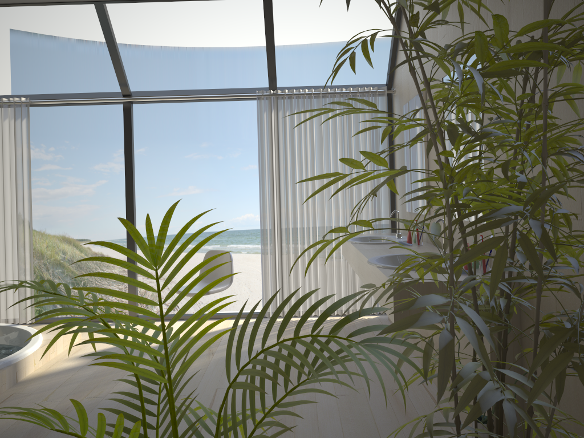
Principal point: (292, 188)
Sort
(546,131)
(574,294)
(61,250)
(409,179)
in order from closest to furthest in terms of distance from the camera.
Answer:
1. (546,131)
2. (574,294)
3. (409,179)
4. (61,250)

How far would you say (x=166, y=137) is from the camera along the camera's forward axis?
14737 millimetres

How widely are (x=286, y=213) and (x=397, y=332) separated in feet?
11.8

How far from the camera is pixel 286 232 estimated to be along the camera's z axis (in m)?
4.66

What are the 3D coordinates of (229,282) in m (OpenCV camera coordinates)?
(-0.53, 0.79, 4.27)

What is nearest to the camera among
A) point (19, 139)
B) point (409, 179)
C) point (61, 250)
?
point (409, 179)

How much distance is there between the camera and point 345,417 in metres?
2.60

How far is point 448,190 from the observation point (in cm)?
83

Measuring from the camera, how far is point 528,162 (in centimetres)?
86

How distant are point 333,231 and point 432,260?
0.20m

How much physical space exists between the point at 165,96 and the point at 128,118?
0.41 meters

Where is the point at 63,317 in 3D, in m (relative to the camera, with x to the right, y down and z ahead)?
(-2.17, 1.22, 4.78)

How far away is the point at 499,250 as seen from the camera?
73 cm

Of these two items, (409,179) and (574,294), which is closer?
(574,294)

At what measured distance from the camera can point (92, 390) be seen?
305 cm

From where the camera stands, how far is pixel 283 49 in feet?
49.2

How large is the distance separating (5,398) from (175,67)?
508 inches

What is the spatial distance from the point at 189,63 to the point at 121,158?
11.3 feet

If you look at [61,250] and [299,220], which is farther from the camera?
[61,250]

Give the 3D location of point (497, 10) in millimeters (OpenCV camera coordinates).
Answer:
(922, -801, 2270)

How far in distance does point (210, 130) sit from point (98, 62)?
3590mm

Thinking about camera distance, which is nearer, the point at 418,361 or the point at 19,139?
the point at 418,361

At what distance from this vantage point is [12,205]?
4617mm
